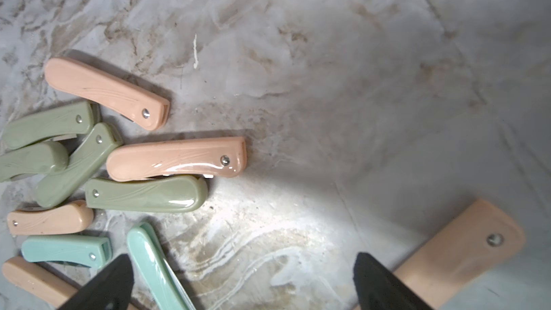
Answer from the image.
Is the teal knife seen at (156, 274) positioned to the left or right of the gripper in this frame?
That's left.
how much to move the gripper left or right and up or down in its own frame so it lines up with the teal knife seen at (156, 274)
It's 2.4 inches left and 2.4 inches down.
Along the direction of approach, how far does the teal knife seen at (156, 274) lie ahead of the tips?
Around 1.4 inches to go.
